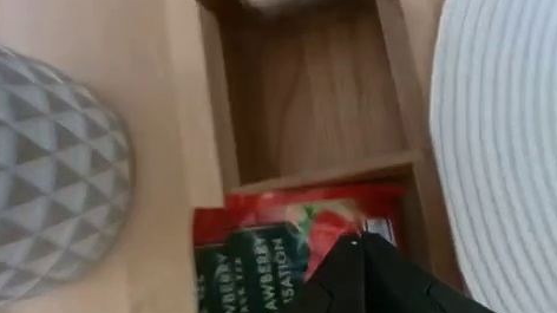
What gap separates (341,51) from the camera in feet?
0.61

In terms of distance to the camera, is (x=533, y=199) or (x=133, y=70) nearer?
(x=533, y=199)

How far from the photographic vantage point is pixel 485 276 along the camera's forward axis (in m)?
0.15

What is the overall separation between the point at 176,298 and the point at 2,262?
0.08m

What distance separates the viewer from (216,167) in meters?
0.20

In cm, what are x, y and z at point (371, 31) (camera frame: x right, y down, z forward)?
(4.4, -6.0, 18.1)

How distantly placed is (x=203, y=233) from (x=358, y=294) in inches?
2.88

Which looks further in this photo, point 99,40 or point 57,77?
point 99,40

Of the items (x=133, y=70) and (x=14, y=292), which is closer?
(x=14, y=292)

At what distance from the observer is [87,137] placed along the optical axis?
194 mm

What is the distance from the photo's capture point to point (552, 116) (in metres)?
0.15

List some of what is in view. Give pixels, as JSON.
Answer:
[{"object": "red tea sachet", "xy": [259, 261]}]

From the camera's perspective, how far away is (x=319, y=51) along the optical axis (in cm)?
18.9

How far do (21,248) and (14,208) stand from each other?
0.066 feet

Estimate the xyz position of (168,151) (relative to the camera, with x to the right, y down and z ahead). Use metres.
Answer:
(-0.059, -0.002, 0.216)

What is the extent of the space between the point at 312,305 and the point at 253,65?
0.16m

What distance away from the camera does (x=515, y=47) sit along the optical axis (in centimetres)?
15.5

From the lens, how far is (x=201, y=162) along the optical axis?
20.8 cm
